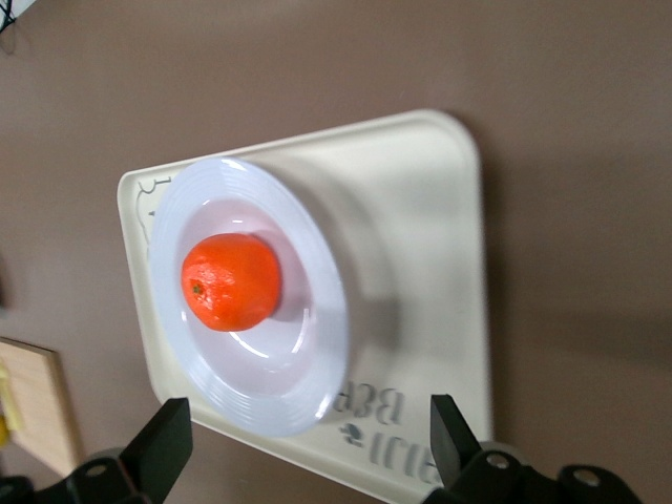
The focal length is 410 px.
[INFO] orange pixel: (231, 281)
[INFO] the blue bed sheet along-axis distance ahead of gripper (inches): no blue bed sheet in this image
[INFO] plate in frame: yes
